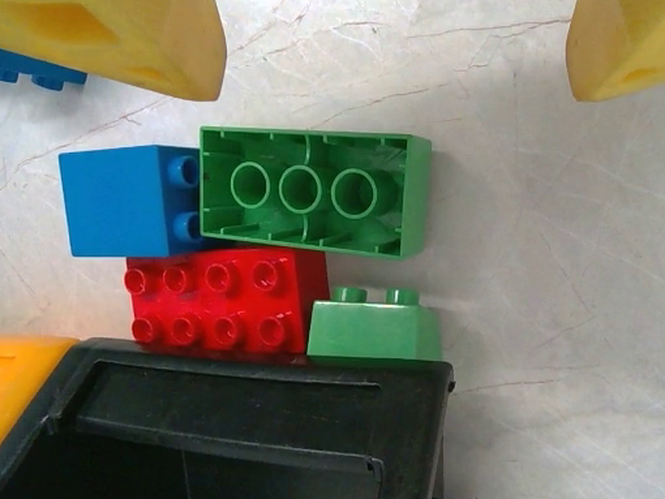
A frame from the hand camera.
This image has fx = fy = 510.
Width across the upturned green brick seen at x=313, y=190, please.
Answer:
3.2 cm.
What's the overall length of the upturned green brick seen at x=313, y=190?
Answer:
6.5 cm.
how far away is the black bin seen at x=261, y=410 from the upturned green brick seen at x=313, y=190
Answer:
6.1 cm.
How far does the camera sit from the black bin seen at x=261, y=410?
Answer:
12.7 cm.
